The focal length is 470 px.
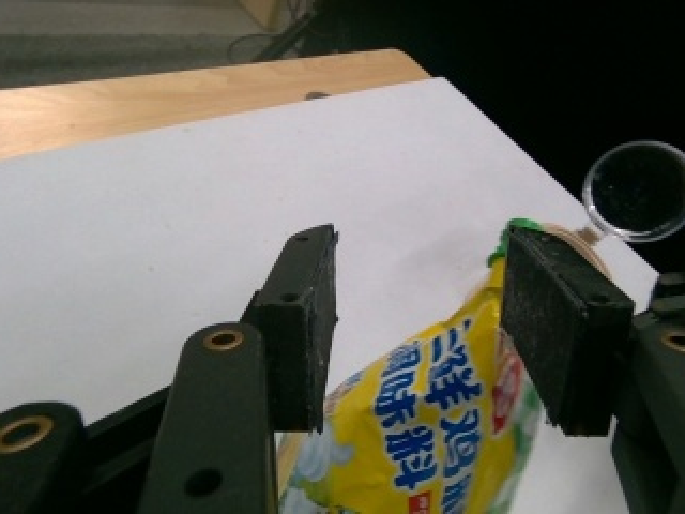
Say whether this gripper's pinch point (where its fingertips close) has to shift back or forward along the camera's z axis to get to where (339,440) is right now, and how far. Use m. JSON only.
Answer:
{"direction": "forward", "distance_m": 0.082}

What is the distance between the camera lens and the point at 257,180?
15.76 inches

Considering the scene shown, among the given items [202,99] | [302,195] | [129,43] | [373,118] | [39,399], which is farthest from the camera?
[129,43]

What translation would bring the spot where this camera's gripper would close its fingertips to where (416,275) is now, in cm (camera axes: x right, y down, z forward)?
(4.8, 1.4, 29.5)

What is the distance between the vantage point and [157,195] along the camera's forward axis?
0.35 metres

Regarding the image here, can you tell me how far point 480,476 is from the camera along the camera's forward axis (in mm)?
153

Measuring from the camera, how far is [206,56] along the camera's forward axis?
5.155 ft

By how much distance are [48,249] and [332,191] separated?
224 mm

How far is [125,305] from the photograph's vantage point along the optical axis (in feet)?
0.96

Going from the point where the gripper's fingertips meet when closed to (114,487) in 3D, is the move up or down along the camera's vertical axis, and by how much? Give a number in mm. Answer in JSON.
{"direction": "down", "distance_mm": 29}

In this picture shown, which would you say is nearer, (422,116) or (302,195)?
(302,195)

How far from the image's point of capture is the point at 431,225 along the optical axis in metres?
0.46

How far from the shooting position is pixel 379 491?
0.17 meters

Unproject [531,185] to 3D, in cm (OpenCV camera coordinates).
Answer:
(24.5, -9.3, 58.4)

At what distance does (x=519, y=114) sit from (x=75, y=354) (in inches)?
38.00

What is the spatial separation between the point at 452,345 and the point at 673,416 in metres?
0.12

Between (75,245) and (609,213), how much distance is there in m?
0.39

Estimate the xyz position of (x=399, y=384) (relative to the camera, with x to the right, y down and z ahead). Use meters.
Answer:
(0.023, 0.051, 0.184)

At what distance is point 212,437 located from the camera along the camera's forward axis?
0.183ft

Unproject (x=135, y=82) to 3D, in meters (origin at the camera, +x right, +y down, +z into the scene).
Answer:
(-0.192, -0.163, 0.447)

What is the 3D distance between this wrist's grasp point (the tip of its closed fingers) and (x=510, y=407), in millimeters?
81

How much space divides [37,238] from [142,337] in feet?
0.30

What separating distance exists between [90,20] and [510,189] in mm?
1470

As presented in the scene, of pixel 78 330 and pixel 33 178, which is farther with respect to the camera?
pixel 33 178

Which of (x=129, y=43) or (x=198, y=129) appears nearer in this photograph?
(x=198, y=129)

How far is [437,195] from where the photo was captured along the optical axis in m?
0.49

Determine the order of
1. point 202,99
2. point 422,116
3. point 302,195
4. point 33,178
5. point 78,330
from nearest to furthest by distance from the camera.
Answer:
point 78,330 < point 33,178 < point 302,195 < point 202,99 < point 422,116
